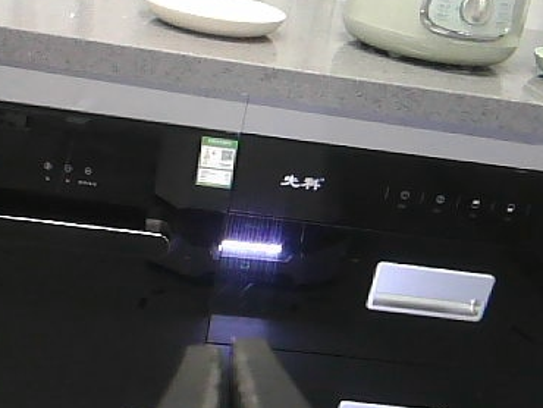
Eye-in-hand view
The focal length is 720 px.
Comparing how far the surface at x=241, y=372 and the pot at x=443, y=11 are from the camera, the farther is the pot at x=443, y=11.
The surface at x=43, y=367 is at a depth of 99.0cm.
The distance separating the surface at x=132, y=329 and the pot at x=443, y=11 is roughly 57.7cm.
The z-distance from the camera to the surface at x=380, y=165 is 92.0cm.
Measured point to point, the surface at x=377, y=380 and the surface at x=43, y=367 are 47.5cm apart.
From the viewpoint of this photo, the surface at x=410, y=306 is 101.5cm away.
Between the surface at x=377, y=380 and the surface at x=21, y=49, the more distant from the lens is the surface at x=377, y=380.
